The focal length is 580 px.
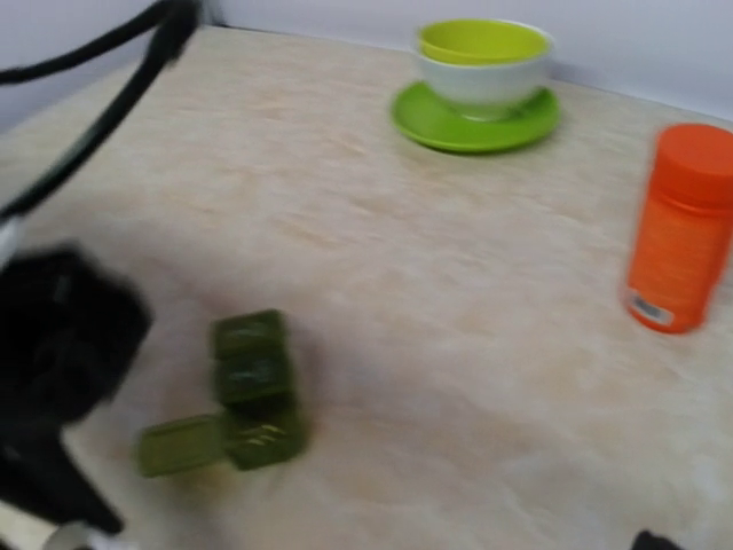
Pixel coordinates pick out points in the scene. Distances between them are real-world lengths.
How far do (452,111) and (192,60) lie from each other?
15.94 inches

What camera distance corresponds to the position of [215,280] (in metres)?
0.390

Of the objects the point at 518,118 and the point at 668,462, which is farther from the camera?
the point at 518,118

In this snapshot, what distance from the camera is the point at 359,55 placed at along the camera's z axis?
67.2cm

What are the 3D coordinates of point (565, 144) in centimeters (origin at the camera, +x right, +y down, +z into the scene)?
(17.2, -11.0, 47.0)

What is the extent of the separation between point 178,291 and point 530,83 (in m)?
0.320

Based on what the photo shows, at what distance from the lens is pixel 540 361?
30.7cm

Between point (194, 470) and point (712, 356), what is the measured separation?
0.933 feet

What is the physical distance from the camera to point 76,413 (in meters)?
0.093

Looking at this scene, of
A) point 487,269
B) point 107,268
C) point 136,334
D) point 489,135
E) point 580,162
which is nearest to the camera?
point 136,334

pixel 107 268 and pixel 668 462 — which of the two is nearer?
pixel 668 462

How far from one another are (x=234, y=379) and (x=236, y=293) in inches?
3.85

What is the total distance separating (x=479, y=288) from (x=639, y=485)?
0.499ft

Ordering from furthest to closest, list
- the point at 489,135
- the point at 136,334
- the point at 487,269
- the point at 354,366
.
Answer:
the point at 489,135, the point at 487,269, the point at 354,366, the point at 136,334

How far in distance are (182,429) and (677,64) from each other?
1.766 feet

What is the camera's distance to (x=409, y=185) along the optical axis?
0.448 m

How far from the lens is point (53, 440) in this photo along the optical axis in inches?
6.44

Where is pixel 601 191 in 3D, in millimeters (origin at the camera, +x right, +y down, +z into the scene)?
(180, -62, 416)

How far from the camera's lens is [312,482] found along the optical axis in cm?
27.0

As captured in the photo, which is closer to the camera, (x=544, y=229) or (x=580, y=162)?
(x=544, y=229)

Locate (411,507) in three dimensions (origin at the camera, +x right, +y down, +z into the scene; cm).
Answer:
(2.3, 10.5, 25.5)

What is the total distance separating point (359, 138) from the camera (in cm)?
51.5

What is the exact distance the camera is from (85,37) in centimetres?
75.7
